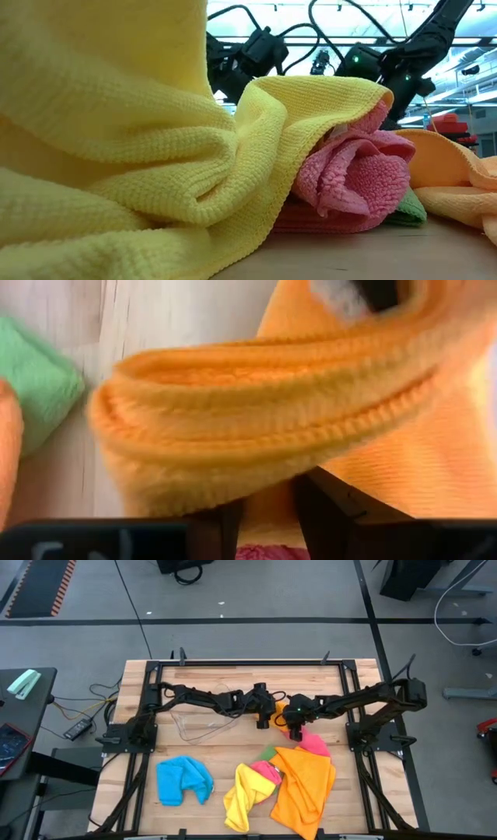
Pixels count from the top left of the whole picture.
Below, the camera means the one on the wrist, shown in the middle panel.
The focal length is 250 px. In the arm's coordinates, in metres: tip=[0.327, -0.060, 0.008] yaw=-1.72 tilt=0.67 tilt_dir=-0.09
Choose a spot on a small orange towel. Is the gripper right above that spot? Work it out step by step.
Small orange towel: pixel (267, 512)
Where the gripper would land: (270, 467)
Gap right in the image ≈ -0.002 m
Gap up in the image ≈ -0.020 m
Image right, in the arm's axes = (cos(yaw), sin(yaw)) = (cos(-1.72), sin(-1.72)) = (-0.149, -0.989)
Image up, in the arm's axes = (-sin(yaw), cos(yaw)) = (0.989, -0.149)
Move = gap right × image right + gap up × image up = -0.002 × (-0.149, -0.989) + (-0.020) × (0.989, -0.149) = (-0.019, 0.005) m
Goal = tip + move = (0.327, -0.060) + (-0.019, 0.005) = (0.308, -0.055) m
Length of the move = √((-0.019)² + 0.005²) = 0.01965 m
Lined up (within 0.02 m)? 0.01965 < 0.02, so yes
